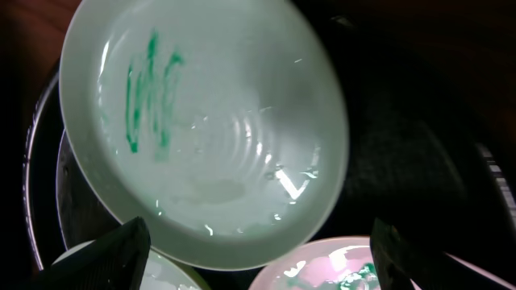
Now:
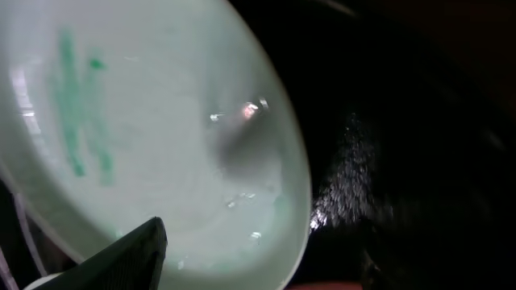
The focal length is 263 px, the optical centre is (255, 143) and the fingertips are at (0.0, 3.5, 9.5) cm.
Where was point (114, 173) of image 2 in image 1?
[168, 150]
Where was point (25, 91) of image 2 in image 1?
[100, 77]
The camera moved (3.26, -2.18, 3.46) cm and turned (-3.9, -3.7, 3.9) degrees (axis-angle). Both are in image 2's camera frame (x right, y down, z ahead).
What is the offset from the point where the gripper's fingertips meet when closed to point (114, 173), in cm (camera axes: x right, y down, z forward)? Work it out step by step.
Same point in image 1: (168, 150)
Lens distortion: small
Corrected for the turn = (168, 150) rotated by (3.9, 3.7, -3.9) degrees = (187, 137)
Disparity in x = 187 − 114 = 73 px
Pixels from centre = 187 − 255 = -68 px
Depth = (focal length × move right − pixels from centre × move ahead) ÷ disparity = (263 × 3.26 − (-68) × 3.46) ÷ 73 = (857.38 − (-235.28)) ÷ 73 = 1092.66 ÷ 73 = 15.0 cm
Right of the camera = (x − centre x) × depth ÷ focal length = (114 − 255) × 15.0 ÷ 263 = -8.0 cm
Down from the camera = (y − centre y) × depth ÷ focal length = (173 − 143) × 15.0 ÷ 263 = 1.7 cm
Offset = (right, down, depth) − fingertips = (-8.0, 1.7, 15.0) − (0.0, 3.5, 9.5) = (-8.0, -1.8, 5.5) cm
Would closing now pinch that exact spot? no
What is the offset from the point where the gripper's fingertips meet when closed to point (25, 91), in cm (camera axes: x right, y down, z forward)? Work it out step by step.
Same point in image 1: (100, 77)
Lens distortion: small
Corrected for the turn = (100, 77) rotated by (3.9, 3.7, -3.9) degrees = (115, 70)
Disparity in x = 115 − 25 = 90 px
Pixels from centre = 115 − 255 = -140 px
Depth = (focal length × move right − pixels from centre × move ahead) ÷ disparity = (263 × 3.26 − (-140) × 3.46) ÷ 90 = (857.38 − (-484.4)) ÷ 90 = 1341.78 ÷ 90 = 14.9 cm
Right of the camera ≈ -13.2 cm
Down from the camera ≈ -3.0 cm
Offset = (right, down, depth) − fingertips = (-13.2, -3.0, 14.9) − (0.0, 3.5, 9.5) = (-13.2, -6.5, 5.4) cm
Would closing now pinch that exact spot? no
